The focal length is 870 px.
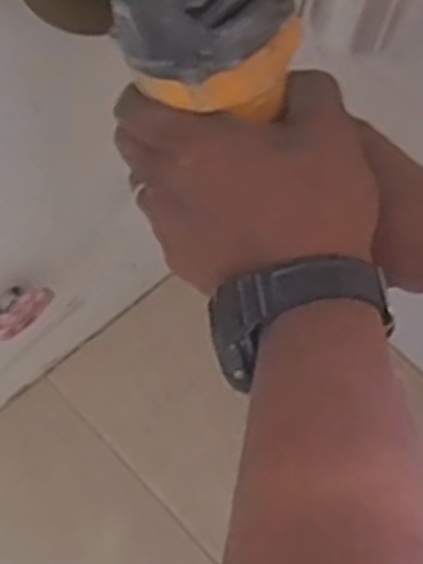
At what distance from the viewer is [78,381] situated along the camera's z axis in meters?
0.762

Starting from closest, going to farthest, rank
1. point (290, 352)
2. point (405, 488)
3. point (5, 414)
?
point (405, 488) → point (290, 352) → point (5, 414)

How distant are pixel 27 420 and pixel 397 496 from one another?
1.685 feet

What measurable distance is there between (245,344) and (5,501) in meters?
0.430

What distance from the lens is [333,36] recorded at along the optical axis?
11.39 inches

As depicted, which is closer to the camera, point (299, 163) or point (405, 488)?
point (405, 488)

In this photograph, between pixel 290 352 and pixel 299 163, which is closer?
pixel 290 352

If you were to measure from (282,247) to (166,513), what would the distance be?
1.421ft

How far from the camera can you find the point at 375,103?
0.635 m

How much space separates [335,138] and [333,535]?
0.569 feet

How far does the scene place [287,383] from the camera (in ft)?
0.996

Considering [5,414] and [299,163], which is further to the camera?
[5,414]

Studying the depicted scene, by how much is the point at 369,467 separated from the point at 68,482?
0.491 m

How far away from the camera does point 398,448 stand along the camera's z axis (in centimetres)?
29.1

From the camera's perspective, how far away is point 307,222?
33.9 cm

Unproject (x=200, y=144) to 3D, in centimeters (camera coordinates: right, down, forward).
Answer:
(-0.5, -5.7, 35.8)

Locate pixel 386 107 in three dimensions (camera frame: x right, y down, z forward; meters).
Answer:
(0.129, -0.128, 0.629)

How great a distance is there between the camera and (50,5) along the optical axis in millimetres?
376

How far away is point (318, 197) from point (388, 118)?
0.314 m

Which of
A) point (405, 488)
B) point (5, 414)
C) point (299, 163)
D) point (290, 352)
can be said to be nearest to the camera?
point (405, 488)

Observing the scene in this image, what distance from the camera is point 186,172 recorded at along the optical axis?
0.362m

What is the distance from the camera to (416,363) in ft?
2.639

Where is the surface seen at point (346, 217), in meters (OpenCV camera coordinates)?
(0.055, -0.026, 0.351)
